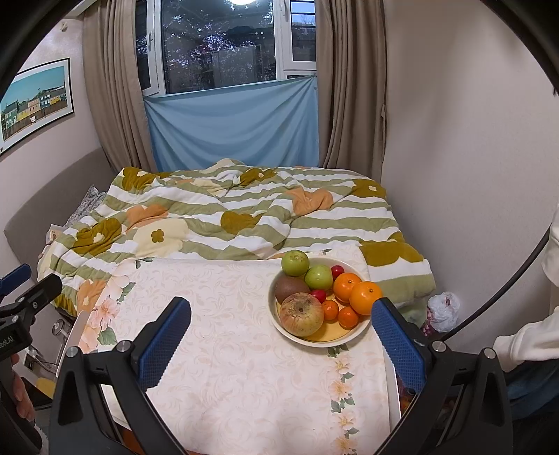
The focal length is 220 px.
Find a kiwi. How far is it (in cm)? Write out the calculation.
Pixel: (286, 285)
Endpoints: (274, 292), (302, 280)
Span in pixels = √((302 − 274)² + (292 − 280)²) = 30 px
Actual span ≈ 5.6 cm
Distance = focal length × actual span / span in pixels = 220 × 5.6 / 30 = 41.1 cm
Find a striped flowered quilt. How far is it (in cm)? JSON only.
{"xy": [293, 198], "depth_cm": 96.3}
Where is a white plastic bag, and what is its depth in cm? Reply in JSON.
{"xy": [443, 305], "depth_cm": 60.4}
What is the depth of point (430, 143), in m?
0.708
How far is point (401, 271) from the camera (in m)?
0.554
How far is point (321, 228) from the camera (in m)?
0.879
